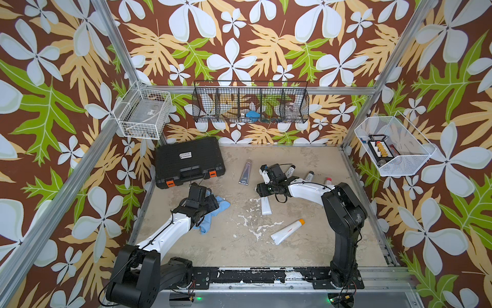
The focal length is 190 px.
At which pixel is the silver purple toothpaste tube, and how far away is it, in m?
(244, 180), 1.057 m
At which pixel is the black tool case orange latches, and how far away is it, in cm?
(182, 161), 107.0 cm
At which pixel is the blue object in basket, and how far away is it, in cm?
(254, 115), 96.7 cm
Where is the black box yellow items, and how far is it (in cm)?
(382, 152), 82.4 cm
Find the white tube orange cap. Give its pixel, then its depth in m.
(278, 236), 0.863 m
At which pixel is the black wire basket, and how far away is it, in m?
(233, 101), 1.004 m
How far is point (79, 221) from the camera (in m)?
0.61
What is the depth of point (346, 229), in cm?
50.9
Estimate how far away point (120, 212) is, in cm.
83.5
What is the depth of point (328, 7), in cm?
70.5
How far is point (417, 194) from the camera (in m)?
0.73
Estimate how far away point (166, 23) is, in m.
0.75
